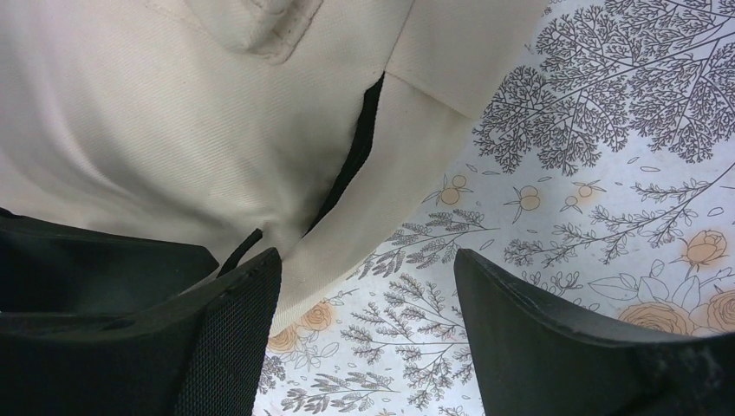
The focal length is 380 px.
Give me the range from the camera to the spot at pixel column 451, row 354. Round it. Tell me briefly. Estimated at 0.26 meters.
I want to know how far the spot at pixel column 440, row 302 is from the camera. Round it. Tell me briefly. Roughly 0.26 meters.
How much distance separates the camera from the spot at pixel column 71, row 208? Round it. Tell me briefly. The depth is 0.19 meters.
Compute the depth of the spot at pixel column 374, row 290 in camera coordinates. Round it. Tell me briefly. Estimated at 0.27 meters.
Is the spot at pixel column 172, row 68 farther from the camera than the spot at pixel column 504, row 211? no
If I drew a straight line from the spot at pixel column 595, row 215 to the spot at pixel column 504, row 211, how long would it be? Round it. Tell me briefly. Straight line: 0.05 meters.
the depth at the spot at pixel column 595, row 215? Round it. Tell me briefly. Estimated at 0.22 meters.
